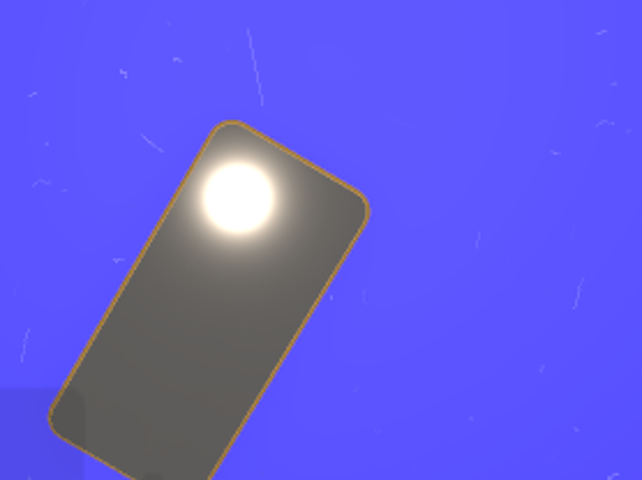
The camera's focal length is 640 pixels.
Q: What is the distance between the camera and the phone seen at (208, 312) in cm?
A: 26.8
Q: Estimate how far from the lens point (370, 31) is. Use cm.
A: 26.9
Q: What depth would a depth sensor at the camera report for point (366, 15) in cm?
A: 26.8
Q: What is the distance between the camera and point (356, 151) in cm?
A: 27.5
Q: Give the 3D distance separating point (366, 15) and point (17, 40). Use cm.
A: 14.8
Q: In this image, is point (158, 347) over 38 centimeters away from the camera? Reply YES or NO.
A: NO
